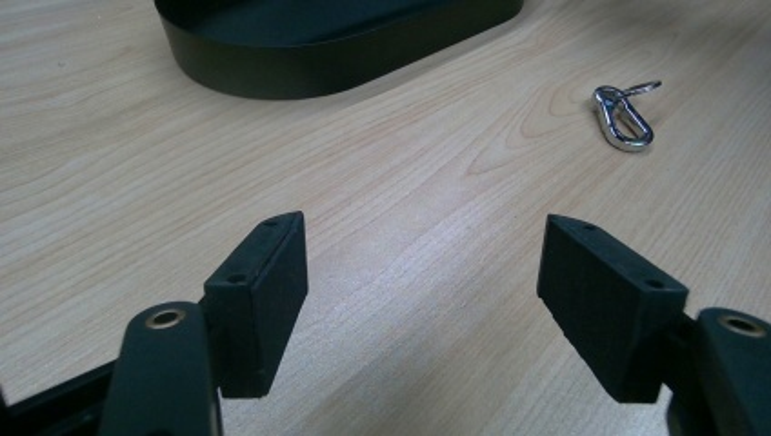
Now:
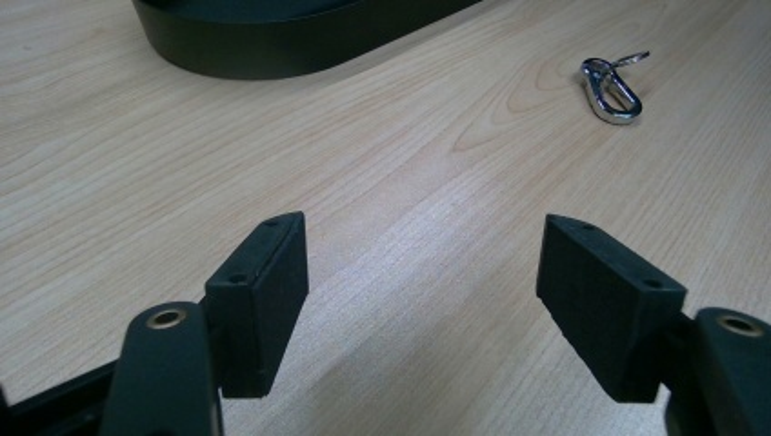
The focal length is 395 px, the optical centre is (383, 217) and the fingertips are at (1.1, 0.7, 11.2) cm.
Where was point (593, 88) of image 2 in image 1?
[605, 115]
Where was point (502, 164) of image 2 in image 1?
[516, 189]
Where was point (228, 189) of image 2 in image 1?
[250, 207]
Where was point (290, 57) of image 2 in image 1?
[310, 78]
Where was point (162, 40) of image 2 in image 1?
[188, 60]
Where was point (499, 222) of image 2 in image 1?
[512, 247]
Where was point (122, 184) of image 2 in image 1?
[149, 199]
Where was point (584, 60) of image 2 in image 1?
[597, 88]
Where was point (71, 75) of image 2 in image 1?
[102, 91]
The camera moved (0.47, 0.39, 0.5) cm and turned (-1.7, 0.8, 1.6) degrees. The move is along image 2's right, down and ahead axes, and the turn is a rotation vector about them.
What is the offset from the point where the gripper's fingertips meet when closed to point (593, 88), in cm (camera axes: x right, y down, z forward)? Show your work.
Match in image 1: (605, 115)
Lens distortion: small
With the camera's turn undone = (605, 115) rotated by (1.7, -0.8, -1.6) degrees = (597, 97)
Parallax in y = 97 - 88 = 9 px, too small to triangulate
Estimated depth ~ 20.8 cm
Right of the camera ~ 11.2 cm
Down from the camera ~ -6.9 cm
From the fingertips = (right, down, depth) - fingertips = (11.2, -6.9, 20.8) - (1.1, 0.7, 11.2) = (10.1, -7.6, 9.6) cm
Is that point where the fingertips would close? no
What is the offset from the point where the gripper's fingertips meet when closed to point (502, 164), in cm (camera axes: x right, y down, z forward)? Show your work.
Match in image 1: (516, 189)
Lens distortion: small
With the camera's turn undone = (516, 189) rotated by (1.7, -0.8, -1.6) degrees = (509, 174)
Parallax in y = 174 - 164 = 10 px
Pixels from centre = 174 - 217 = -43 px
Depth = (focal length * move down - pixels from centre * move ahead) / parallax = (395 * 0.39 - (-43) * 0.5) / 10 = (154.05 - (-21.5)) / 10 = 175.55 / 10 = 17.6 cm
Right of the camera = (x - centre x) * depth / focal length = (502 - 383) * 17.6 / 395 = 5.3 cm
Down from the camera = (y - centre y) * depth / focal length = (164 - 217) * 17.6 / 395 = -2.4 cm
From the fingertips = (right, down, depth) - fingertips = (5.3, -2.4, 17.6) - (1.1, 0.7, 11.2) = (4.2, -3.1, 6.4) cm
Is that point where the fingertips would close? no
